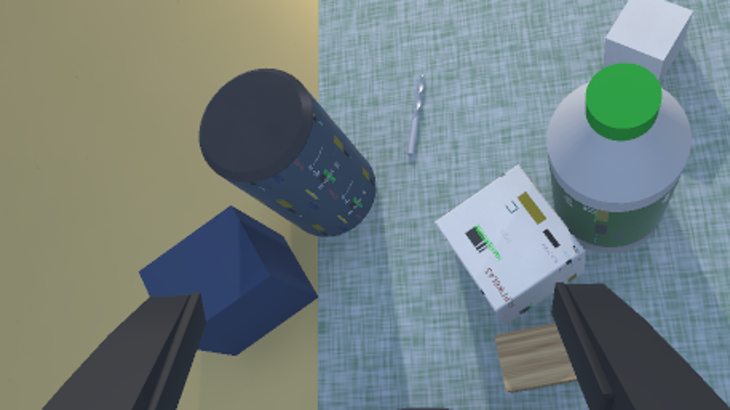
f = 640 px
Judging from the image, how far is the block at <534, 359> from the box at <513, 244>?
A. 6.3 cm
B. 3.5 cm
A
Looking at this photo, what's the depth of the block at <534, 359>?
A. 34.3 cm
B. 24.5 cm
A
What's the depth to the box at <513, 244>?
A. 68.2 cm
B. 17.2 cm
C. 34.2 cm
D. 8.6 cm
C
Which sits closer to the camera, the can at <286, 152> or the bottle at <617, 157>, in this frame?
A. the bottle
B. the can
A
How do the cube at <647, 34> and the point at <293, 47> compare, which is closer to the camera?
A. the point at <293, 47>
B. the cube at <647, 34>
B
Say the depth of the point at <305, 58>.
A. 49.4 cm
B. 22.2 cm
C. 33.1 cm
A
